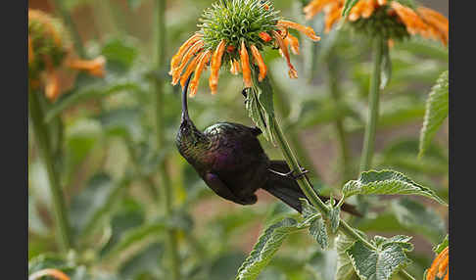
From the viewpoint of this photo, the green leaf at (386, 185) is 514mm away.
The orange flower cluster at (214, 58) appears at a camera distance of 506mm.
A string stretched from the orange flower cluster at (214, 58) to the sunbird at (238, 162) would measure 58mm.
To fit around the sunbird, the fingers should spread 42mm.
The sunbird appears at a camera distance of 522mm.
